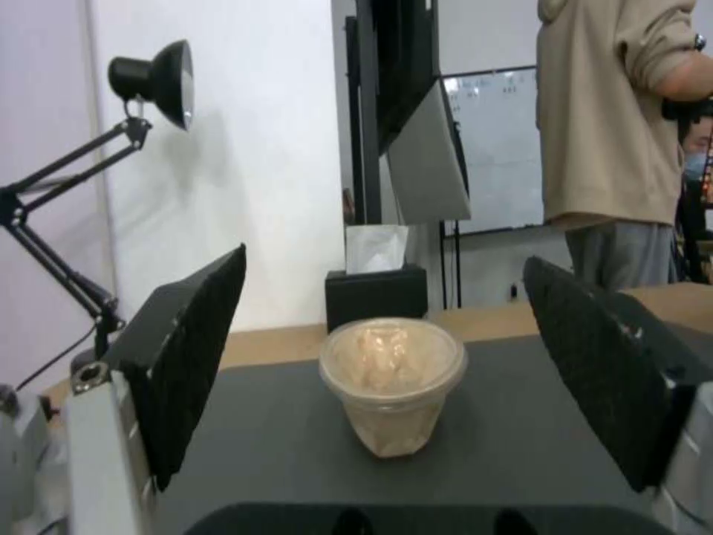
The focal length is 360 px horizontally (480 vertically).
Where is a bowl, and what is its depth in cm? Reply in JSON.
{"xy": [392, 368], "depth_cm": 46.0}
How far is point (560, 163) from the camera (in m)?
1.21
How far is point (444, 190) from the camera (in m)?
1.88
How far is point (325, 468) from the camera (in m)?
0.35
